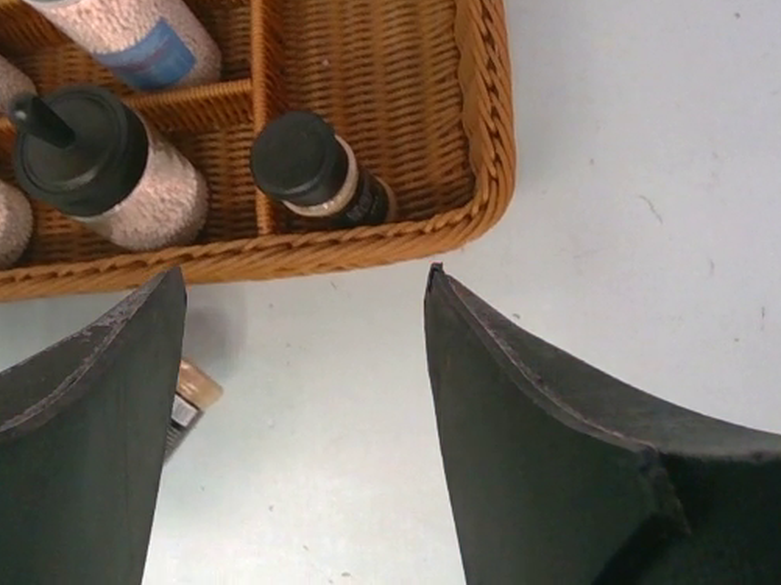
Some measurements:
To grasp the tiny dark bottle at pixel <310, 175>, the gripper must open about 1.5 inches.
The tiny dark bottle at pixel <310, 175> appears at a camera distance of 11.3 inches.
